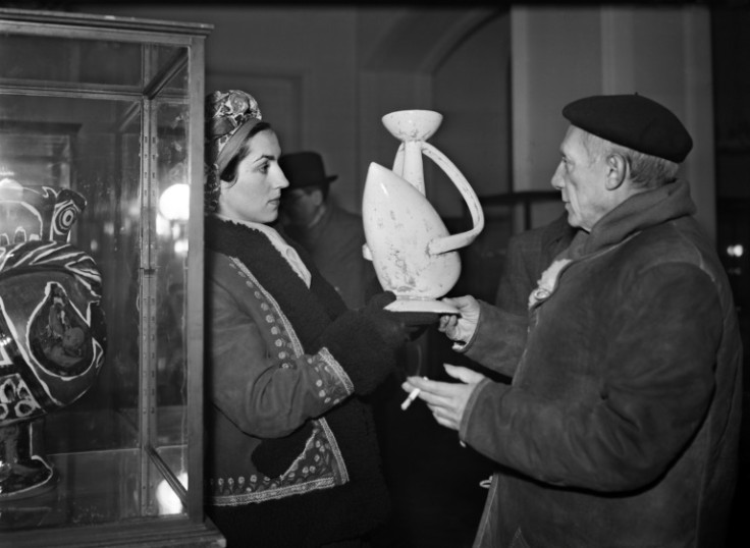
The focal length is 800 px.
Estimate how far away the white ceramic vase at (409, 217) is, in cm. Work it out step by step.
Edges: (423, 109), (423, 312)
Actual span ≈ 36.9 cm
Span in the image = 312 - 109 = 203 px
Depth = focal length · actual span / span in the image = 800 · 36.9 / 203 = 145.4 cm
